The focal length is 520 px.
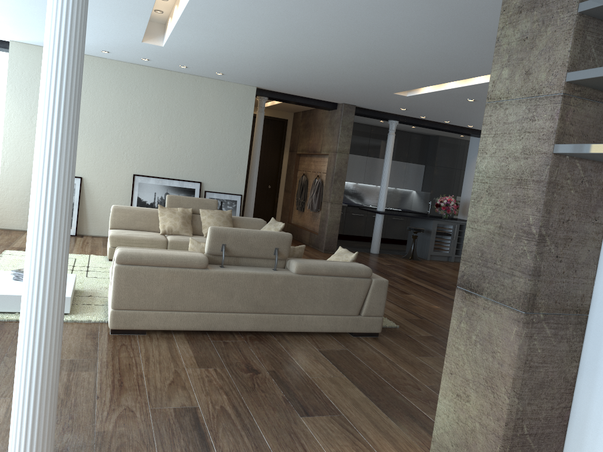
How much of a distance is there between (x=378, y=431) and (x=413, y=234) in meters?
9.19

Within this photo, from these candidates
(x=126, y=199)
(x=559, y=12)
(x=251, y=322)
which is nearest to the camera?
(x=559, y=12)

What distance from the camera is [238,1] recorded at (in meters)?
4.79

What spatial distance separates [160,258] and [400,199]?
10.9 meters

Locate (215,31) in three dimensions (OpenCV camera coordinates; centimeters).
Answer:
(-99, -223, 599)

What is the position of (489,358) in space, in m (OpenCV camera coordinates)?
(0.93, 0.66, 2.59)

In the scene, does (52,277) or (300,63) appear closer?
(52,277)

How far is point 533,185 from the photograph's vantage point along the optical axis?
2427 millimetres

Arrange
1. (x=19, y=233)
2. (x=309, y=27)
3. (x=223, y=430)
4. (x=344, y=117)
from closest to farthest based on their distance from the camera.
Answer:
(x=223, y=430) < (x=309, y=27) < (x=19, y=233) < (x=344, y=117)

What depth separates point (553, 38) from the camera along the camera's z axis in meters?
2.39

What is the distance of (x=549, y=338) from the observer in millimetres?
2486

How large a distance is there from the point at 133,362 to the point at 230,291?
3.54 ft

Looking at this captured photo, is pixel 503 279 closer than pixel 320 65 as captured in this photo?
Yes

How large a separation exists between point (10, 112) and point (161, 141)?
7.72 ft

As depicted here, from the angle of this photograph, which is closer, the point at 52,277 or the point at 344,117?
the point at 52,277

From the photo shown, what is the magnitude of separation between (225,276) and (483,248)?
247cm

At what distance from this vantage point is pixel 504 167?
2608mm

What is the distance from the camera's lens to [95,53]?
839 cm

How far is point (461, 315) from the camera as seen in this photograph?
9.23 feet

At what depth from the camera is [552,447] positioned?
2.59 metres

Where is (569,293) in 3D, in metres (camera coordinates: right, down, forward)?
(1.28, 0.32, 2.49)

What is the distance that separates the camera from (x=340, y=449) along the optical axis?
116 inches

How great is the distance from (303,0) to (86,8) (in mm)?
2681
